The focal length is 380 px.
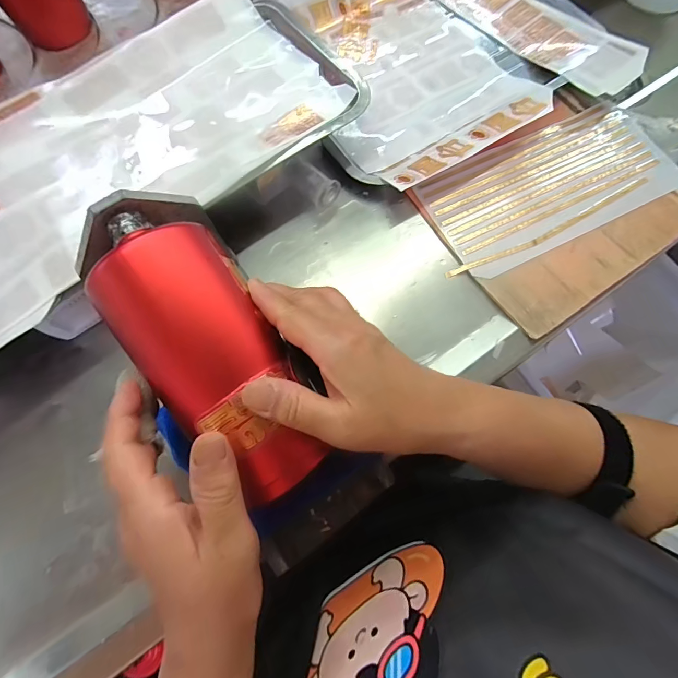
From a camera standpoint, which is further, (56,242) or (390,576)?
(56,242)

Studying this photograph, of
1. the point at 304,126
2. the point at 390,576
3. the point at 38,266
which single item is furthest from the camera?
the point at 304,126

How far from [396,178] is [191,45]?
25.1 centimetres

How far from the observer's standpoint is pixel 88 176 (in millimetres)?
318

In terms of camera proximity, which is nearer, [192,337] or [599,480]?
[192,337]

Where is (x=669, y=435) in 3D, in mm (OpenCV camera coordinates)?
(224, 63, 262)

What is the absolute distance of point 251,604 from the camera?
207 mm

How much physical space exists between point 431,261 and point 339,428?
21.5 centimetres

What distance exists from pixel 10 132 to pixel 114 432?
0.324 meters

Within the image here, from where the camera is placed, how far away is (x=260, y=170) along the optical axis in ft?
1.022

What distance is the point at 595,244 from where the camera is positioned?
349 mm

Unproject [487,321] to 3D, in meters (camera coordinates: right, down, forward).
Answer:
(0.135, -0.018, 0.342)

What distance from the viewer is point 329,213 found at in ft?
1.226

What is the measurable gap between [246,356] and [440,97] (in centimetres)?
37.2

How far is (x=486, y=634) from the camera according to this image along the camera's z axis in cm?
19.8

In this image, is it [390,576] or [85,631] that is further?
[85,631]

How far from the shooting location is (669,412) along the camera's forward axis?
836 millimetres

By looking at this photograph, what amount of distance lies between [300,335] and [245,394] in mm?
44

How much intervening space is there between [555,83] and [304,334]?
0.402 metres

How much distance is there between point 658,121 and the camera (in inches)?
15.63

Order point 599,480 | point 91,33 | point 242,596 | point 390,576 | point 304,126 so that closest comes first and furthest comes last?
1. point 242,596
2. point 599,480
3. point 390,576
4. point 304,126
5. point 91,33

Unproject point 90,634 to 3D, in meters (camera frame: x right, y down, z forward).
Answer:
(-0.191, 0.223, 0.313)

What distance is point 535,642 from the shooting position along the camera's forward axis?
0.600 ft
